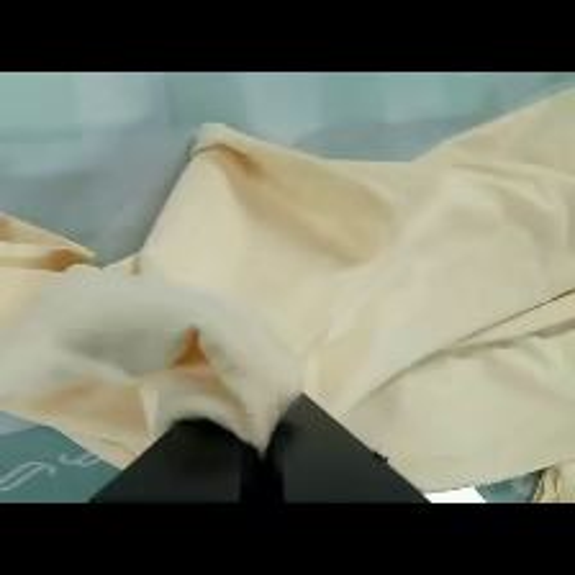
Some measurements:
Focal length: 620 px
Depth-wise, of the spot at (314, 355) and the spot at (65, 237), the nearer is the spot at (65, 237).
Between the spot at (460, 101) and the spot at (106, 204), the one that comes first in depth is the spot at (106, 204).
The camera sees the spot at (409, 224) at a depth of 326 mm.
